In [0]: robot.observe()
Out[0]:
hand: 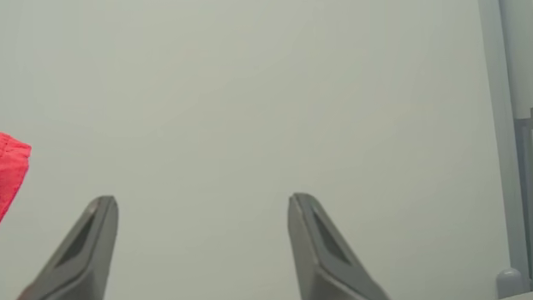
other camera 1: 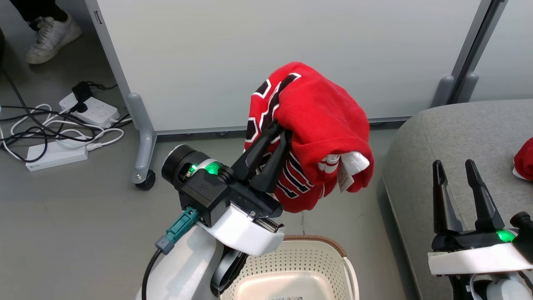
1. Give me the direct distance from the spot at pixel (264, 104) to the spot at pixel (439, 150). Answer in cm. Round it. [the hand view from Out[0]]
28
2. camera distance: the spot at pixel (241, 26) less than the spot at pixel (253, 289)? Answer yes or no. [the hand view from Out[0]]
yes
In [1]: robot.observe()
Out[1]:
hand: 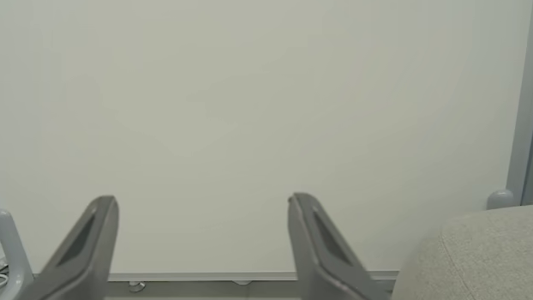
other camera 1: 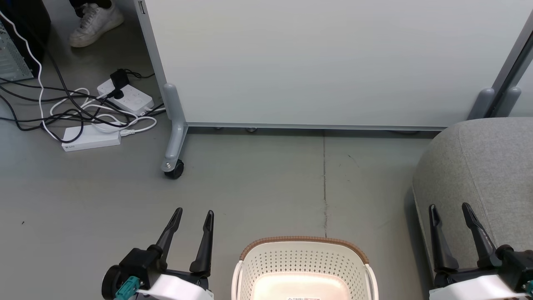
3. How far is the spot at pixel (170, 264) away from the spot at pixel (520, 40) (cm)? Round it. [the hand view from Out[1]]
70
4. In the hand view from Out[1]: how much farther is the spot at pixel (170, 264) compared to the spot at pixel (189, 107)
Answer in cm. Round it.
13
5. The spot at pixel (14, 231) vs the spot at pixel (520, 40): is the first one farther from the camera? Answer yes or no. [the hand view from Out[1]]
yes
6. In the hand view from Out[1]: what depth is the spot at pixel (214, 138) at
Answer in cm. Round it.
73
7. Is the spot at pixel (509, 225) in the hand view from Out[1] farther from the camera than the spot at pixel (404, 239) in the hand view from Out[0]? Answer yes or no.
no
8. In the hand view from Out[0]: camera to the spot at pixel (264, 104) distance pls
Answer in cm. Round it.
69
